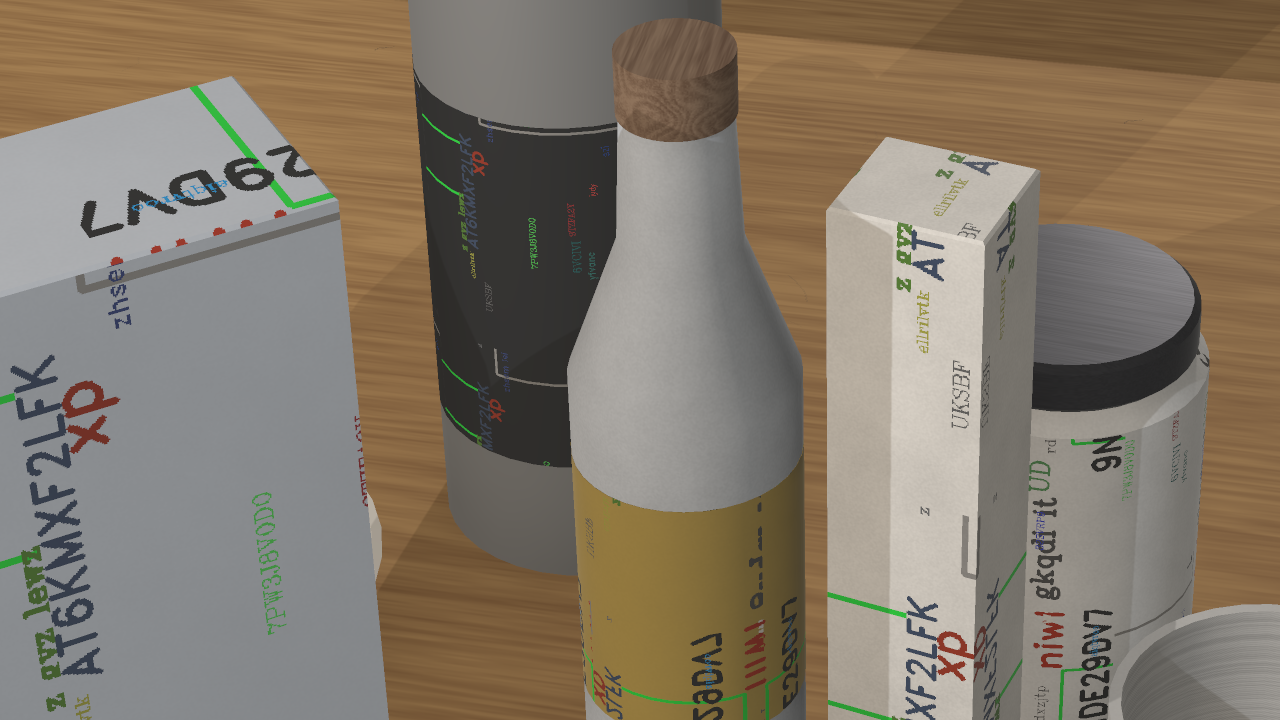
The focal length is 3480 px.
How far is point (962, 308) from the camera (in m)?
0.83
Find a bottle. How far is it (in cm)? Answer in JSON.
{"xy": [686, 416], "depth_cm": 85.9}
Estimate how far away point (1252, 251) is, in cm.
117.3
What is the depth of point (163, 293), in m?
0.66
